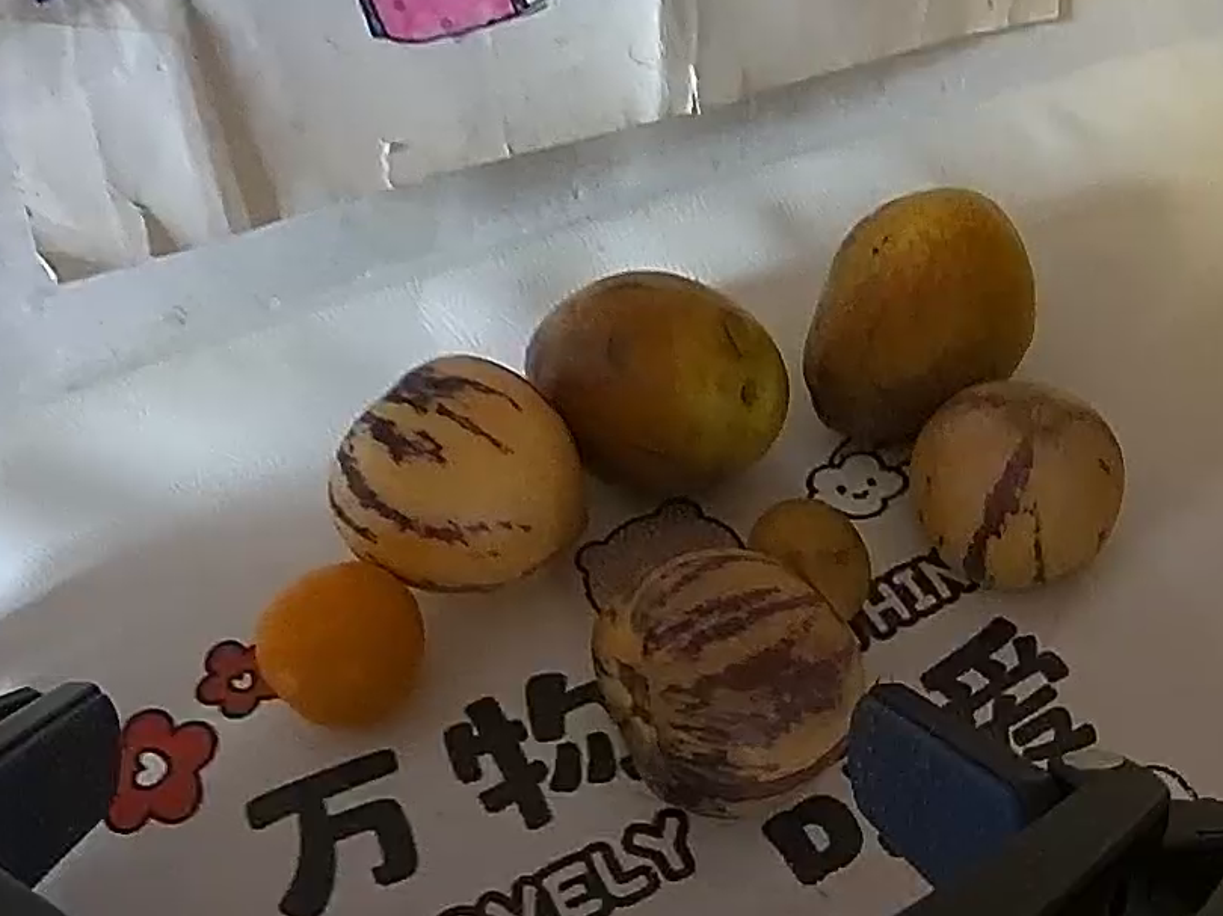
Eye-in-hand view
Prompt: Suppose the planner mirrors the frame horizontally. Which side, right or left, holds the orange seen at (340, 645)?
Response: right

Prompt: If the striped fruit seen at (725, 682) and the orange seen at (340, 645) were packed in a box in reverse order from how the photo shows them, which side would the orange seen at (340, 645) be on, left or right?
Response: right

